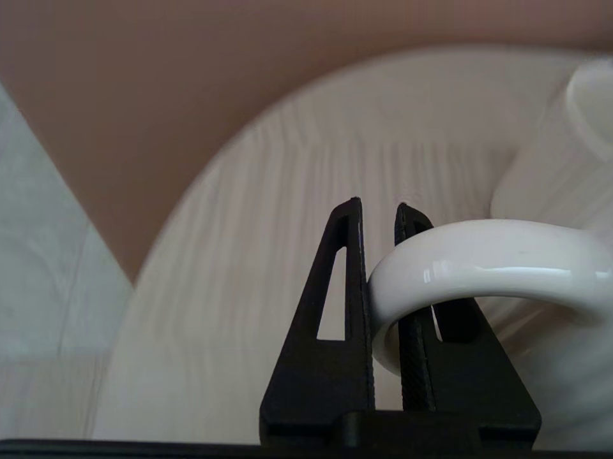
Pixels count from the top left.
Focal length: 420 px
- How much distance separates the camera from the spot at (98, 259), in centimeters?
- 108.0 cm.
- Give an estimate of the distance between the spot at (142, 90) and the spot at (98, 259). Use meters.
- 0.791 m.
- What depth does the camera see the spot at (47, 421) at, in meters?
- 0.878 m.
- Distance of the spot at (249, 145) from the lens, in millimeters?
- 290 mm.
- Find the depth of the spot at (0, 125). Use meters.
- 1.305 m.
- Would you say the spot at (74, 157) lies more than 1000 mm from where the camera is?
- No.
